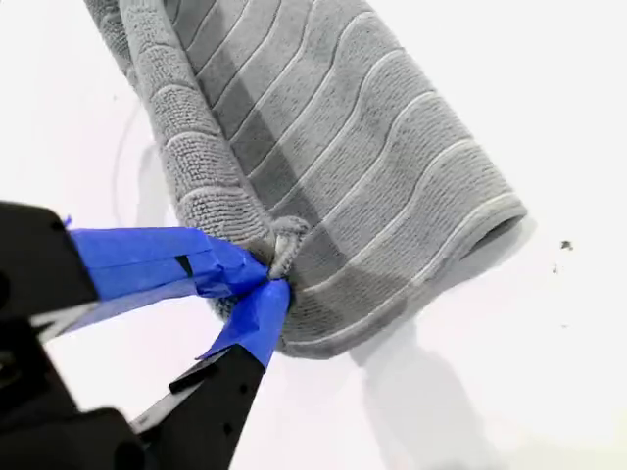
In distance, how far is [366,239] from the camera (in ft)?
0.584

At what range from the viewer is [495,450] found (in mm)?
173

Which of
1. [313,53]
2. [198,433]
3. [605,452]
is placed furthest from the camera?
[313,53]

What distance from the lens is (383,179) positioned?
178 mm

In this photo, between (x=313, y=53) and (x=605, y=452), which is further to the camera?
(x=313, y=53)

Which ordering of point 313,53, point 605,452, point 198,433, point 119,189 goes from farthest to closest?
point 119,189 > point 313,53 > point 605,452 > point 198,433

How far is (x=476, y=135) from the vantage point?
0.592 feet

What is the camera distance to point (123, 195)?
36.5 centimetres

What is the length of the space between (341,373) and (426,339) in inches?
2.02

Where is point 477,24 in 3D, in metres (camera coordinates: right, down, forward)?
(0.066, -0.086, 0.183)

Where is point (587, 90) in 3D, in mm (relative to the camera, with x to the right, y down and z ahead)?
(96, -51, 157)

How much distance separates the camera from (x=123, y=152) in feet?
1.211

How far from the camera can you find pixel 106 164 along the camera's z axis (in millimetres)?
385

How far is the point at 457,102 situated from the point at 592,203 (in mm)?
66

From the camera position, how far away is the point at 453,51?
0.618 feet

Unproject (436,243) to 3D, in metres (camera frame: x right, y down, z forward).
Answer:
(0.044, 0.003, 0.165)

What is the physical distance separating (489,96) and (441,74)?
0.024 metres

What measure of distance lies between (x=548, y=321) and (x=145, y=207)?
0.289 meters

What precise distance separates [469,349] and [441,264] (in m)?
0.042

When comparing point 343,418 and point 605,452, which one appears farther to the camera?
point 343,418

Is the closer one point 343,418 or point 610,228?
point 610,228

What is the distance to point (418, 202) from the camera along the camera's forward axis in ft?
0.553

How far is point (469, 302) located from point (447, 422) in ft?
0.170
